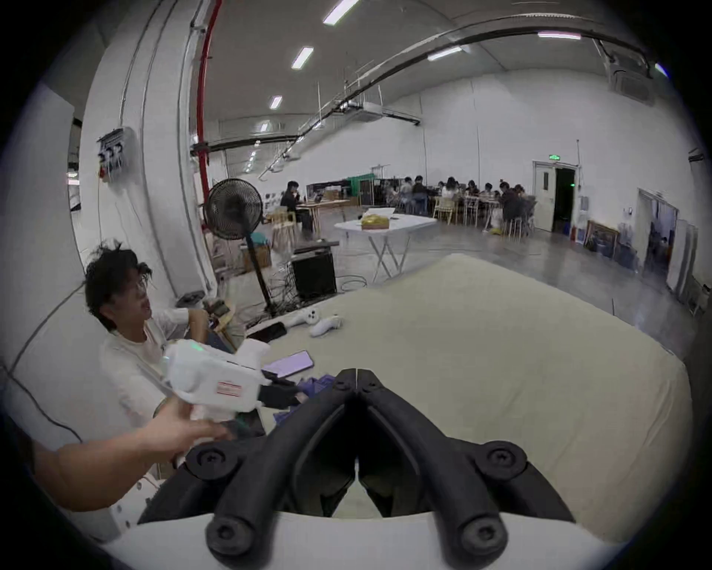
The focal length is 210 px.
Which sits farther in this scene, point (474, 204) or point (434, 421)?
point (474, 204)

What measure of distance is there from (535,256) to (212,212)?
163.44 inches

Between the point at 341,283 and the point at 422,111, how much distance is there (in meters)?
8.54

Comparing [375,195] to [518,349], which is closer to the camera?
[518,349]

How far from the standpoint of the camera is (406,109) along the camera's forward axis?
6858mm

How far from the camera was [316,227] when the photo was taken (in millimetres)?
4452

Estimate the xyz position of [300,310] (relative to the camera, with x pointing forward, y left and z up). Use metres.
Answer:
(0.820, 0.222, -0.102)

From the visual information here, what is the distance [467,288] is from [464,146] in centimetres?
758.4

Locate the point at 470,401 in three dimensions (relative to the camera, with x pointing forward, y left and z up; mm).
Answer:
(434, -293, -297)

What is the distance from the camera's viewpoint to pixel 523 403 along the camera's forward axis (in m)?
0.38

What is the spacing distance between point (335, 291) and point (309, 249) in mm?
480

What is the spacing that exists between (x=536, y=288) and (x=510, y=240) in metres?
3.60

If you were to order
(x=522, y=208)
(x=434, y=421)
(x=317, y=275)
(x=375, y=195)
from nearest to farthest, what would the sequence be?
(x=434, y=421), (x=317, y=275), (x=522, y=208), (x=375, y=195)

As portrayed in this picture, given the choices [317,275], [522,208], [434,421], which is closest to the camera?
[434,421]

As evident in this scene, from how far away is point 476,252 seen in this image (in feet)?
9.57

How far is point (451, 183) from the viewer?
4.52 meters

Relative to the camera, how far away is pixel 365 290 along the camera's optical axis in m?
1.02

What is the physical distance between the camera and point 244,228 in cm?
103.1

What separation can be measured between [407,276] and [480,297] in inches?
15.71

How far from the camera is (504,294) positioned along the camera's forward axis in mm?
858

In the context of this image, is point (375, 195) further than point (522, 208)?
Yes

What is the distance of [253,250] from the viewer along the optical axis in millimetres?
1137

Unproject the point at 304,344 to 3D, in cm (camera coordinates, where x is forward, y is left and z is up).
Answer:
(69.3, 17.8, -20.5)
